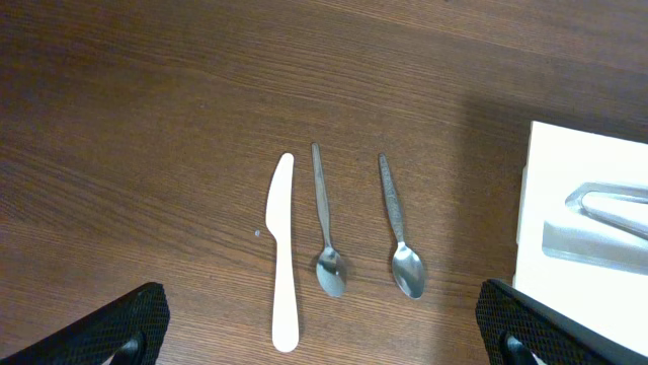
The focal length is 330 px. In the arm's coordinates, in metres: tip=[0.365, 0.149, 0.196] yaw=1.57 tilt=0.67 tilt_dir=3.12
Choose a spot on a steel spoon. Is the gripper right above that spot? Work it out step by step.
Steel spoon: pixel (408, 269)
Going straight down, the gripper lands at: (318, 269)
Gap right in the image ≈ 0.081 m
Gap up in the image ≈ 0.001 m
Image right, in the arm's axes = (cos(yaw), sin(yaw)) = (cos(1.57), sin(1.57)) = (0.001, 1.000)
Image up, in the arm's axes = (-sin(yaw), cos(yaw)) = (-1.000, 0.001)
Move = gap right · image right + gap up · image up = 0.081 · (0.001, 1.000) + 0.001 · (-1.000, 0.001) = (-0.001, 0.081) m
New position = tip + move = (0.365, 0.149) + (-0.001, 0.081) = (0.364, 0.230) m
Distance to move = √((-0.001)² + 0.081²) = 0.081 m
Lined up (within 0.02 m)? 0.081 ≥ 0.02, so no
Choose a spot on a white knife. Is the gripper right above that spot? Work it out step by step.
White knife: pixel (277, 209)
Going straight down, the gripper lands at: (318, 269)
Gap right in the image ≈ -0.039 m
Gap up in the image ≈ 0.053 m
Image right, in the arm's axes = (cos(yaw), sin(yaw)) = (cos(1.57), sin(1.57)) = (0.001, 1.000)
Image up, in the arm's axes = (-sin(yaw), cos(yaw)) = (-1.000, 0.001)
Move = gap right · image right + gap up · image up = -0.039 · (0.001, 1.000) + 0.053 · (-1.000, 0.001) = (-0.053, -0.039) m
New position = tip + move = (0.365, 0.149) + (-0.053, -0.039) = (0.312, 0.110) m
Distance to move = √((-0.053)² + (-0.039)²) = 0.066 m
Lined up (within 0.02 m)? 0.066 ≥ 0.02, so no
